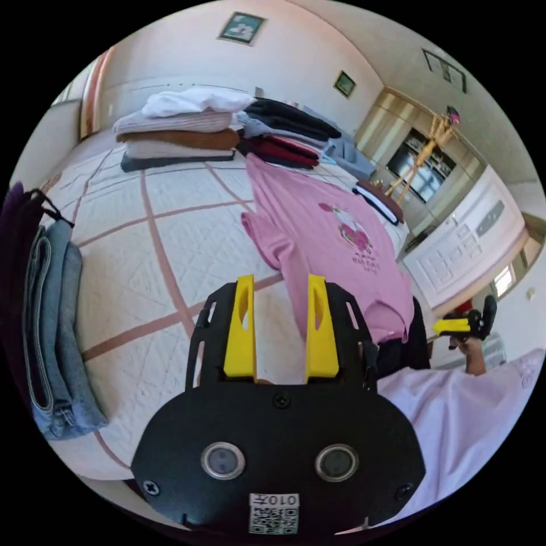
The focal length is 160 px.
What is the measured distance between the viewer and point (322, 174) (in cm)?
72.6

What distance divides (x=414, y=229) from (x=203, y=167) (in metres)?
4.141

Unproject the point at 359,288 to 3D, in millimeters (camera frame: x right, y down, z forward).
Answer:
(189, 20, 329)

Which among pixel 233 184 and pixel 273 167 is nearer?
pixel 233 184

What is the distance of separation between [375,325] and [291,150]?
692 millimetres

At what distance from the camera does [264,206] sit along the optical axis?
345mm

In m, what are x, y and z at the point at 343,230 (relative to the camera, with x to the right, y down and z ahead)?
(0.192, -0.137, 0.413)

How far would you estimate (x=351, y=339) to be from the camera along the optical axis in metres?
0.073

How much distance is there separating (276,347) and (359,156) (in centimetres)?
409.1

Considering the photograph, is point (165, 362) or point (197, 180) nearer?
point (165, 362)

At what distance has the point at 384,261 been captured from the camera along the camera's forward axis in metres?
0.458

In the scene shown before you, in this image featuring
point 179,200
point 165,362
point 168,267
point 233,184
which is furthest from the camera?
point 233,184

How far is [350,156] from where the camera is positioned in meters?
2.507

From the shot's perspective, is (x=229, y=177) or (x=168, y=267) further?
(x=229, y=177)

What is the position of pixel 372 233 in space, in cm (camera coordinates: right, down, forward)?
(35.1, -16.6, 50.5)

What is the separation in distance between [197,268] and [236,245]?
78 millimetres

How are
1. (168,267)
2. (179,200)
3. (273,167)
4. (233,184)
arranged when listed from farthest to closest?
(273,167)
(233,184)
(179,200)
(168,267)

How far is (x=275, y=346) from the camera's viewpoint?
0.637 ft

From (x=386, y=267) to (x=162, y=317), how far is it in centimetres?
58.1

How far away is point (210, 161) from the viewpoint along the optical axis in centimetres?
41.7

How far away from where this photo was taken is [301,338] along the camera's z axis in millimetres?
212

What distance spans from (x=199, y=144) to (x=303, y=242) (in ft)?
1.429

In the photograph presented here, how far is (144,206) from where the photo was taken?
23.9cm
